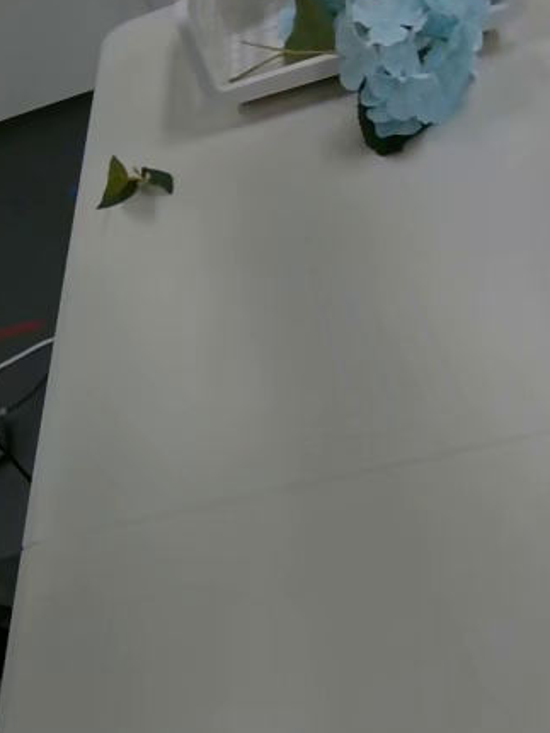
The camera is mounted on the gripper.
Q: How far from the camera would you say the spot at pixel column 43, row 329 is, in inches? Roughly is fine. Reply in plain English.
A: In camera coordinates, the spot at pixel column 43, row 329 has a depth of 73 in.
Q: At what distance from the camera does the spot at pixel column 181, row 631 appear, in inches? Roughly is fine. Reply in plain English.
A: From the viewpoint of this photo, the spot at pixel column 181, row 631 is 17 in away.
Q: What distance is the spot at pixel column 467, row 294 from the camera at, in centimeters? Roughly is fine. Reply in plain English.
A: Seen from the camera, the spot at pixel column 467, row 294 lies at a depth of 54 cm.
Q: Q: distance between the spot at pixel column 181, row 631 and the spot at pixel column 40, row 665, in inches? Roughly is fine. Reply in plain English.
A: The spot at pixel column 181, row 631 and the spot at pixel column 40, row 665 are 4 in apart.
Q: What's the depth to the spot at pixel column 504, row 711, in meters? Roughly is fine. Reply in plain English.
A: The range from the camera to the spot at pixel column 504, row 711 is 0.35 m.
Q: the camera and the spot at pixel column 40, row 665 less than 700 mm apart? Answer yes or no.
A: Yes
